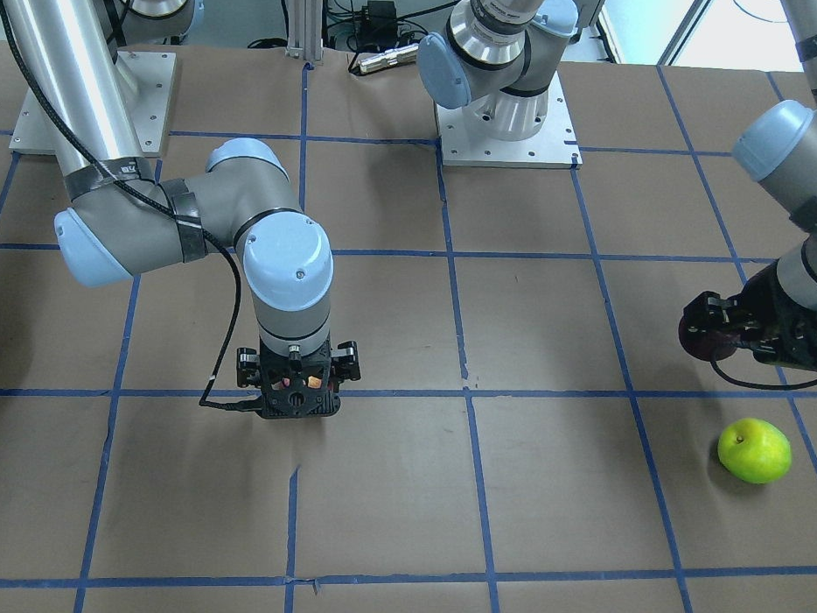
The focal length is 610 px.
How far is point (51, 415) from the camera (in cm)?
82.2
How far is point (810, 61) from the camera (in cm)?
64.1
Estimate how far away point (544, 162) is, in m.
1.084
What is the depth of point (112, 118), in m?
0.551
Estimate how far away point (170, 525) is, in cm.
76.0
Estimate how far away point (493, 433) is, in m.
0.836
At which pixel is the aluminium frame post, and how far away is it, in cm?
(303, 1), 109.0 cm
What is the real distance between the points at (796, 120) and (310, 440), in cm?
64.5
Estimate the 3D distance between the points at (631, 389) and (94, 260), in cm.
73.3
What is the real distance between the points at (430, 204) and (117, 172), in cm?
60.1
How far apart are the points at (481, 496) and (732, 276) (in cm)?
56.7
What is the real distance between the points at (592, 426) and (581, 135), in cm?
56.5
